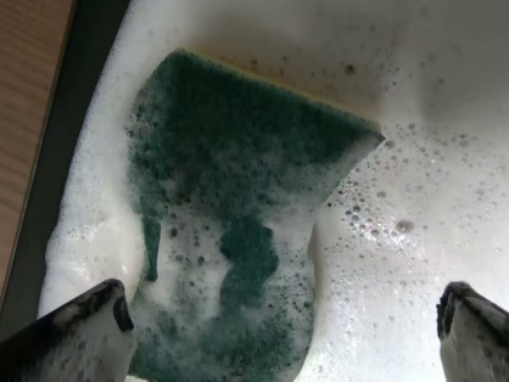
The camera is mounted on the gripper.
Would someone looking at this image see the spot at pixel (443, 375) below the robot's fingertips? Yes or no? Yes.
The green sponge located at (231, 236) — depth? I'd say 125 mm.
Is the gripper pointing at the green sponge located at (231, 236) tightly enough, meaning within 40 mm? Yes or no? Yes
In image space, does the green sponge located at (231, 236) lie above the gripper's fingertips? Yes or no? Yes.
